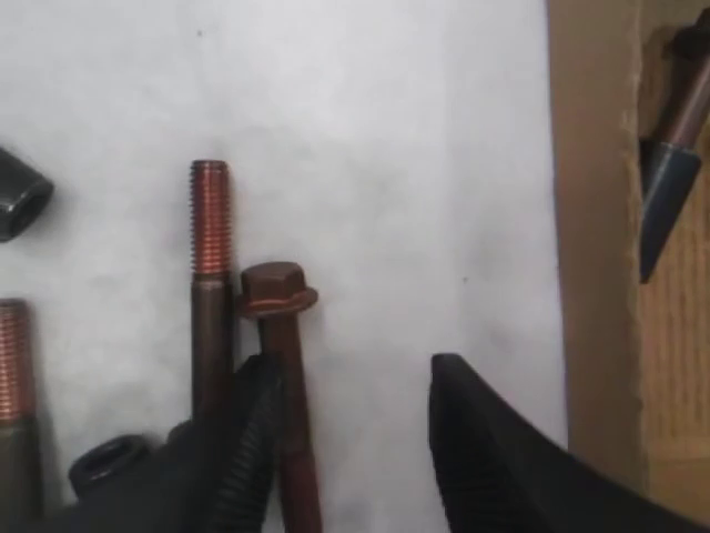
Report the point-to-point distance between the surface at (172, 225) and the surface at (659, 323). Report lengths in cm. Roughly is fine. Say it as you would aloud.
Fourteen centimetres.
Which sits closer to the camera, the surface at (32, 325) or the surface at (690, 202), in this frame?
The surface at (32, 325).
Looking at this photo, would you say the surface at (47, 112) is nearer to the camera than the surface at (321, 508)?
Yes.
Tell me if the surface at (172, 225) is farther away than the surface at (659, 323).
No.
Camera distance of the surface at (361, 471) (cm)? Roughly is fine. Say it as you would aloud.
Fifteen centimetres.
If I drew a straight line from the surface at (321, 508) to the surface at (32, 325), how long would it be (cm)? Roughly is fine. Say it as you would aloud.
Nine centimetres.
